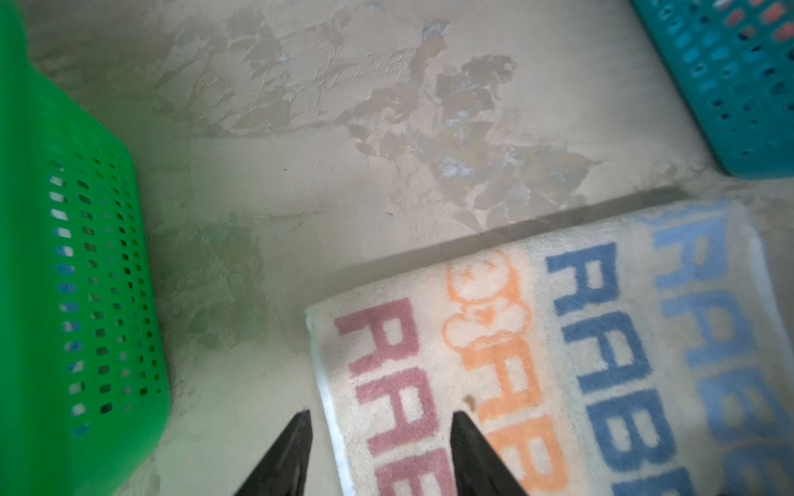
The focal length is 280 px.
Which one's closer to my fingers, the green basket at (84,410) or the cloth at (602,338)? Tell me briefly.

The green basket is closer.

